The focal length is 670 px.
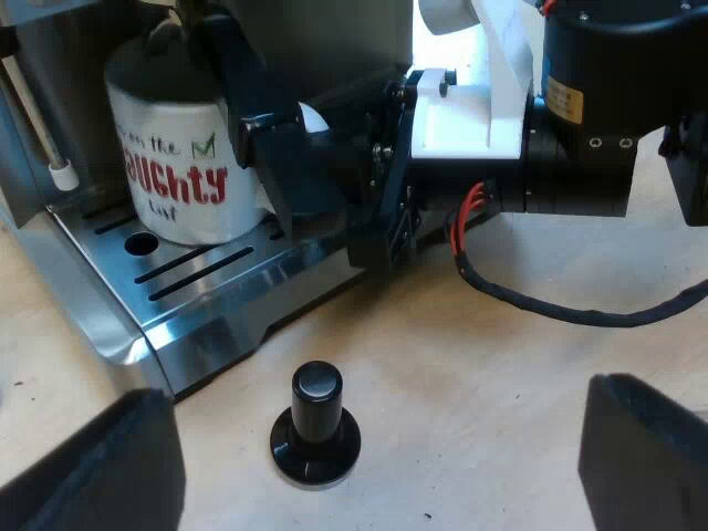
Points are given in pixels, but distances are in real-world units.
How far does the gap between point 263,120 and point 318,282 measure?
175 millimetres

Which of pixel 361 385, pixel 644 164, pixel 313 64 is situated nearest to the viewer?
pixel 361 385

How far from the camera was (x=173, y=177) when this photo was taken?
35.3 centimetres

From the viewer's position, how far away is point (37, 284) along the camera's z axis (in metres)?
0.437

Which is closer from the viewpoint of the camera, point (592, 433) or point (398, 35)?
point (592, 433)

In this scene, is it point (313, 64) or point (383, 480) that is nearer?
point (383, 480)

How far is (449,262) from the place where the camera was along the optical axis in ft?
1.563

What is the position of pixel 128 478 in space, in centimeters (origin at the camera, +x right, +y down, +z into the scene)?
(-3.4, 2.8, 9.8)

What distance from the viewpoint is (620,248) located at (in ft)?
1.635

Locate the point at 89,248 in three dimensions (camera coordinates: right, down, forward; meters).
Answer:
(-0.156, -0.019, 0.386)

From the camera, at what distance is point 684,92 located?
26.8 cm

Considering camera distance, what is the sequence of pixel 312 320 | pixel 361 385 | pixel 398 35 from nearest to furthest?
pixel 361 385
pixel 312 320
pixel 398 35

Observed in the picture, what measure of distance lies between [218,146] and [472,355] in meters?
0.202

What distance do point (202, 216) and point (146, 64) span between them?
8.3 centimetres

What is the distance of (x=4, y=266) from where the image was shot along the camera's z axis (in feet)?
1.461

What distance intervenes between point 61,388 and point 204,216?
130 millimetres

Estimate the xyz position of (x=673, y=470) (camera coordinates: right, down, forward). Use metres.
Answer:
(0.041, 0.025, 0.089)

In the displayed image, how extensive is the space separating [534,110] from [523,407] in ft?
0.603

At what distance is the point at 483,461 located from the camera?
1.237 ft

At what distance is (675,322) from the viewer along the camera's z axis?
1.489 feet

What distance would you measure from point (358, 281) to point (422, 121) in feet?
0.548

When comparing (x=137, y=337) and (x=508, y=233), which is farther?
(x=508, y=233)

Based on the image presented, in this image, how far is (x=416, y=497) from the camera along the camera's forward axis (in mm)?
361
